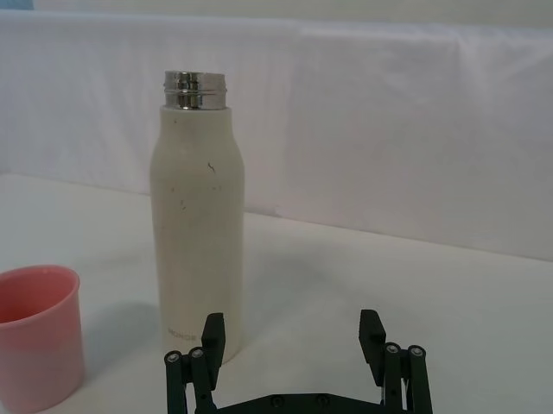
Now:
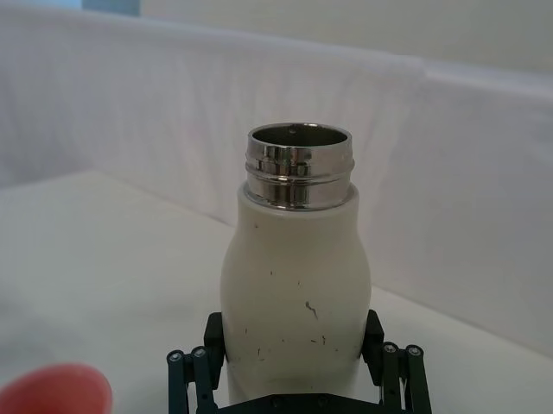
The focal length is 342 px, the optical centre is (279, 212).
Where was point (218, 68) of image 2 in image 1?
[127, 50]
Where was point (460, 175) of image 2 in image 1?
[342, 109]
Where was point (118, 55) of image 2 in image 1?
[21, 50]
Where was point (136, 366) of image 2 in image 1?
[94, 298]
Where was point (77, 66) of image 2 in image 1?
out of view
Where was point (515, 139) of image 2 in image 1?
[374, 73]
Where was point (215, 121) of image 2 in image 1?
[132, 100]
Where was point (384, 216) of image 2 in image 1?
[293, 156]
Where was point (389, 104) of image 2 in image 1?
[278, 60]
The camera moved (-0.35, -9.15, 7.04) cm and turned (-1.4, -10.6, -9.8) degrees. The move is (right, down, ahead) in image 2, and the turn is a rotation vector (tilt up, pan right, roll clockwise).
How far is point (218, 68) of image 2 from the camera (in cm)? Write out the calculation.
Same point in image 1: (127, 50)
Lens distortion: small
Corrected for the turn = (127, 50) rotated by (1.4, 10.6, 9.8) degrees = (225, 31)
Disparity in y = 31 - 68 = -37 px
Pixels from centre = 31 - 212 = -181 px
Depth = (focal length · move down - pixels from centre · move ahead) / disparity = (342 · (-9.15) - (-181) · 7.04) / (-37) = (-3129.3 - (-1274.24)) / (-37) = -1855.06 / (-37) = 50.1 cm
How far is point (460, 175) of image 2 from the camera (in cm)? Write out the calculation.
Same point in image 1: (342, 109)
Lens distortion: small
Corrected for the turn = (342, 109) rotated by (1.4, 10.6, 9.8) degrees = (430, 112)
Disparity in y = 112 - 175 = -63 px
Pixels from centre = 112 - 212 = -100 px
Depth = (focal length · move down - pixels from centre · move ahead) / disparity = (342 · (-9.15) - (-100) · 7.04) / (-63) = (-3129.3 - (-704)) / (-63) = -2425.3 / (-63) = 38.5 cm
